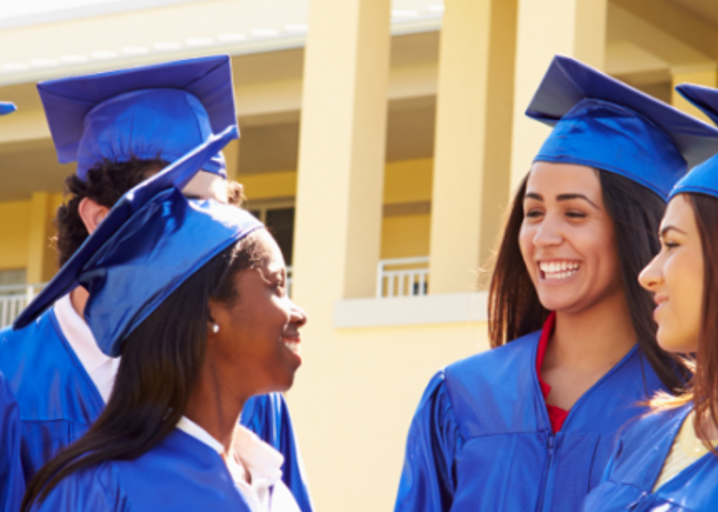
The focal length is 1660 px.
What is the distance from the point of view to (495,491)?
338 cm

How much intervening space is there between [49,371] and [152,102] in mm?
849

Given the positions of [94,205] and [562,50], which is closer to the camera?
[94,205]

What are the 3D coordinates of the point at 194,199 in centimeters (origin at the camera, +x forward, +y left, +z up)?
(333, 33, 11)

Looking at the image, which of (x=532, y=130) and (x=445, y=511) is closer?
(x=445, y=511)

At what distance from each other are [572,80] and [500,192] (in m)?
11.1

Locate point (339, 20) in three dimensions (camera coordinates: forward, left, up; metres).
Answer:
(13.42, 0.16, 1.88)

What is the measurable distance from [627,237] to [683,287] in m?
0.66

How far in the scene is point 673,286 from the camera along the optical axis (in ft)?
9.57

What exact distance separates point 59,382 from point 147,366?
795mm

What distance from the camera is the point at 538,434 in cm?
341

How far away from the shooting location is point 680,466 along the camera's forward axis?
2.82 metres

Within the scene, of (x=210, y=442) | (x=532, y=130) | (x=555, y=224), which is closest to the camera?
(x=210, y=442)

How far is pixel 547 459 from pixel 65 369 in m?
1.15

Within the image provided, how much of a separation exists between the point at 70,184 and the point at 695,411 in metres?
2.05

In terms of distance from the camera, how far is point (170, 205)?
3114 mm

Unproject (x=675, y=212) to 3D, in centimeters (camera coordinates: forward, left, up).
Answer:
(296, -56, 8)

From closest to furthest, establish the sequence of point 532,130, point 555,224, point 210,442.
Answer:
1. point 210,442
2. point 555,224
3. point 532,130

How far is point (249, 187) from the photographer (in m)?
19.8

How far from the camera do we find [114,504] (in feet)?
9.29

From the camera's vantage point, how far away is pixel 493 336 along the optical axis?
12.5ft

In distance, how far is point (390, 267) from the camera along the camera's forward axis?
1769cm

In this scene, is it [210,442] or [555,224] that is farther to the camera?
[555,224]
